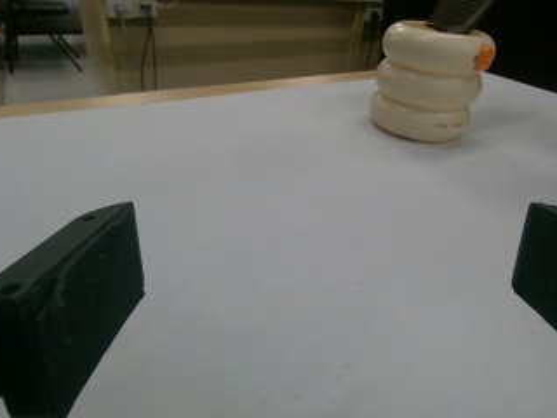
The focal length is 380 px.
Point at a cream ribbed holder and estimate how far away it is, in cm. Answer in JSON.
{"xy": [429, 80], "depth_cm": 34.4}
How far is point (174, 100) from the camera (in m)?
0.453
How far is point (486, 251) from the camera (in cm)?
23.9
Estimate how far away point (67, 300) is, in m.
0.064
